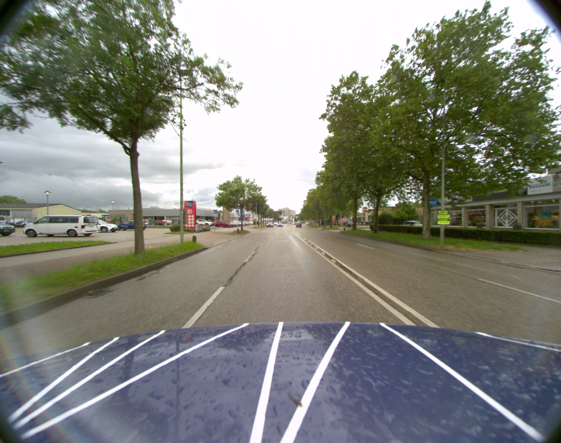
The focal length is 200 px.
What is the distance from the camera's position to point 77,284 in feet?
16.4

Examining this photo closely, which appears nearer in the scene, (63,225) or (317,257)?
(317,257)

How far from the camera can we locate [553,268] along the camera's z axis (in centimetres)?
740

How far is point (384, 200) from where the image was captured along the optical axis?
109ft

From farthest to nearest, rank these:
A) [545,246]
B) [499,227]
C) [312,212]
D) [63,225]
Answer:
[312,212]
[499,227]
[63,225]
[545,246]

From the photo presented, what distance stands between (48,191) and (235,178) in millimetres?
19893

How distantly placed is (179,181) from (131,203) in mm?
4172

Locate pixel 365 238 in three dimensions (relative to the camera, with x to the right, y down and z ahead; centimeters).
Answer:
(905, 156, 2117)

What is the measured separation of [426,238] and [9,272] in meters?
21.3

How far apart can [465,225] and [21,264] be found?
125ft

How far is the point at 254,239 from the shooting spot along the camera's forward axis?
63.3ft

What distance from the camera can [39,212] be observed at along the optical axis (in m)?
61.5

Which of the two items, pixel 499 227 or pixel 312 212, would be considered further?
pixel 312 212

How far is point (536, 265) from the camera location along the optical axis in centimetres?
780

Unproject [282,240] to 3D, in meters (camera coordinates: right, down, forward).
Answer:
(0.11, 1.50, 17.44)

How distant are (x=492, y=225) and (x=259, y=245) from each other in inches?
1047

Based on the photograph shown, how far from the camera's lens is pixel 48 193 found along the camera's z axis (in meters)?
21.2

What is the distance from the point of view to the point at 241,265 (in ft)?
25.6

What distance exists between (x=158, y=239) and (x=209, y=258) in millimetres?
11580

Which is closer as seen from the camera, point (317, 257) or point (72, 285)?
point (72, 285)

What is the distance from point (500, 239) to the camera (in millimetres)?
13283

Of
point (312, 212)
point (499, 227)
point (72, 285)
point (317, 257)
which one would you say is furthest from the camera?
point (312, 212)

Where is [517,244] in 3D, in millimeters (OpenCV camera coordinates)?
(15026, 1306, 12556)
